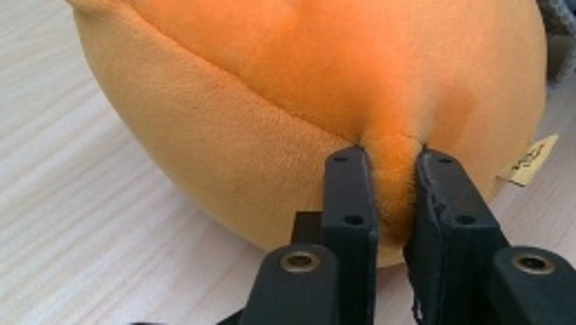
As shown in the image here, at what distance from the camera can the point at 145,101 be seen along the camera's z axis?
12.8cm

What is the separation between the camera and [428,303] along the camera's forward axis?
0.08m

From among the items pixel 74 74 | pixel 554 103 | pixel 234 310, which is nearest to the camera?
pixel 234 310

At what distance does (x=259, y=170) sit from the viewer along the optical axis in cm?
11.1

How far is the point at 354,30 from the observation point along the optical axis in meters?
0.11

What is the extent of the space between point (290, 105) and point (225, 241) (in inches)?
3.28

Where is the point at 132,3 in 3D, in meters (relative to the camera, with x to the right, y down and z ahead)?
(-0.031, -0.033, 0.104)

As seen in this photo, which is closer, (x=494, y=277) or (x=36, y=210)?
(x=494, y=277)

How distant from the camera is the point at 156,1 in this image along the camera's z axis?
0.10 m

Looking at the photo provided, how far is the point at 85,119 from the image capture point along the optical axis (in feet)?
0.72

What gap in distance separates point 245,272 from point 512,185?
0.11 metres

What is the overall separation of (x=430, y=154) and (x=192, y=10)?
0.07 meters

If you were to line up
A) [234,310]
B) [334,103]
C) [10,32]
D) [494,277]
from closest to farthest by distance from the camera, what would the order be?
[494,277], [334,103], [234,310], [10,32]

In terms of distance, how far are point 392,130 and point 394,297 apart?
0.08 m

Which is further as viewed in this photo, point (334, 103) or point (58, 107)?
point (58, 107)

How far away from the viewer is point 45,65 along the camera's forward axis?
0.816 feet

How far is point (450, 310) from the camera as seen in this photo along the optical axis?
77mm

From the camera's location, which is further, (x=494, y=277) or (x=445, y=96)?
(x=445, y=96)

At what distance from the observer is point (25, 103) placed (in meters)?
0.23

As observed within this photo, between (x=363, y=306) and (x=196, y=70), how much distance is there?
74 millimetres

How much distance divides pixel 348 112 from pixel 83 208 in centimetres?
12.7

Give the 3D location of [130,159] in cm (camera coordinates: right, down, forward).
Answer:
(-6.2, -0.1, 20.2)

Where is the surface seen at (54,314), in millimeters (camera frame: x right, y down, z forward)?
(-72, 47, 159)
